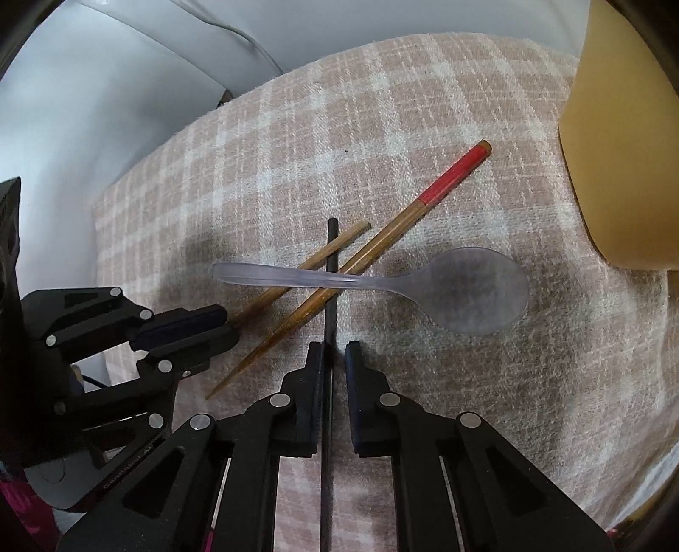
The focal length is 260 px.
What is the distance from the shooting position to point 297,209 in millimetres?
131

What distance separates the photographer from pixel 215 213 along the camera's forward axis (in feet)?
0.501

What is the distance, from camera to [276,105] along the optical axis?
5.44 inches

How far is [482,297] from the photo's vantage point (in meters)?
0.099

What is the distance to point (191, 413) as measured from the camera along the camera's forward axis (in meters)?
0.165

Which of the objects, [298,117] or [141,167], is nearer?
[298,117]

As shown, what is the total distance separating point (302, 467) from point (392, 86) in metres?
0.227

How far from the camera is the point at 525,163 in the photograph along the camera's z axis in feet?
0.294

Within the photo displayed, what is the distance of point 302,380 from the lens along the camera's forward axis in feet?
0.303

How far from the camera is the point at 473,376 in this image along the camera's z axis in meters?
0.099

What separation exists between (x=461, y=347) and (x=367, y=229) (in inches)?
2.70

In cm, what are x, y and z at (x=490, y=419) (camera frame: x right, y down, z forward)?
(7.3, 6.5, 9.4)

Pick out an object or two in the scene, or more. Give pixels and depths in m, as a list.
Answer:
- translucent plastic spoon [479,291]: 0.100 m
- black chopstick [332,264]: 0.123 m

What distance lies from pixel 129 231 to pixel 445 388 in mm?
295

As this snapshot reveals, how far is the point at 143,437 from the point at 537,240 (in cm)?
17.9

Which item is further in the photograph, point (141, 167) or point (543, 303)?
point (141, 167)

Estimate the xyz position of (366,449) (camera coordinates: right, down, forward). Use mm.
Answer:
(9, 47, 62)
